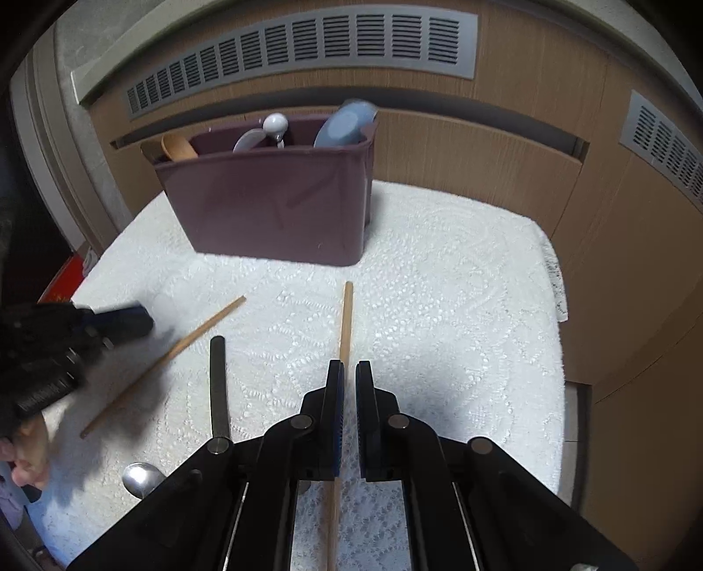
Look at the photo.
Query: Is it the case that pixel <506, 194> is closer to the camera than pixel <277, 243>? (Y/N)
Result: N
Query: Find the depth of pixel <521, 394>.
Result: 14.8 centimeters
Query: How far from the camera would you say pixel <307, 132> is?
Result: 20.1 centimeters
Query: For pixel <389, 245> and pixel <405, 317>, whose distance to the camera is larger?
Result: pixel <389, 245>
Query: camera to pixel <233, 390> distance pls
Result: 16.0 centimeters
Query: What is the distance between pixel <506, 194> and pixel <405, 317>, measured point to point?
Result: 22.2 centimeters
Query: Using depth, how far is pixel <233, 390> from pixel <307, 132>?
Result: 21.2 centimeters
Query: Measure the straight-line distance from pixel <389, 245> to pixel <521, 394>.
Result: 16.5 centimeters
